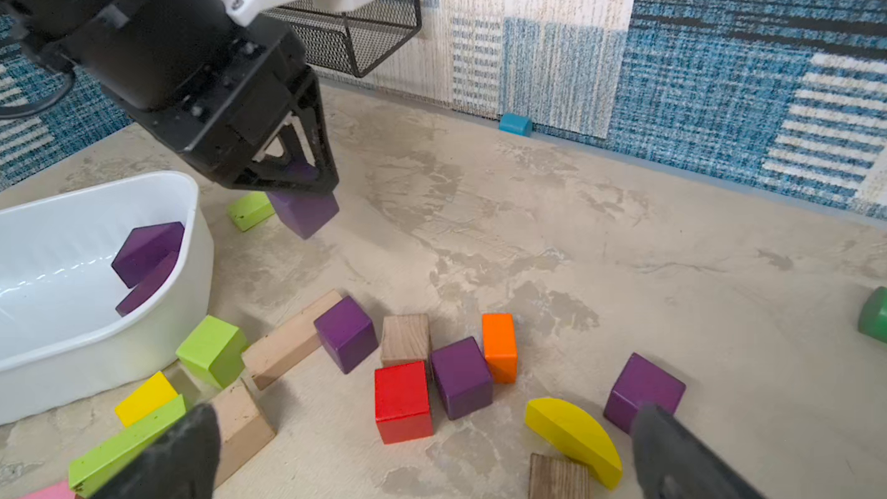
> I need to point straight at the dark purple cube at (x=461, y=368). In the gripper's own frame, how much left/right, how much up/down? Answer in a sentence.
In the gripper's frame, pointing the fingers straight at the dark purple cube at (x=461, y=368) calls for a shift of 1.9 cm right and 10.9 cm down.
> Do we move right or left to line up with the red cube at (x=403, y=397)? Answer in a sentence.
The lateral correction needed for the red cube at (x=403, y=397) is to the left.
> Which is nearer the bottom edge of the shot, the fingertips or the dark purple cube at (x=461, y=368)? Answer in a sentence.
The fingertips are closer to the bottom edge than the dark purple cube at (x=461, y=368).
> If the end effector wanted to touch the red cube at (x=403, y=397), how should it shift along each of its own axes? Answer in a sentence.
The hand-frame displacement from the fingertips to the red cube at (x=403, y=397) is 1.5 cm left, 11.6 cm down and 10.5 cm forward.
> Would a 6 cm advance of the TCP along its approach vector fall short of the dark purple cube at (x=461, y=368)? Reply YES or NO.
YES
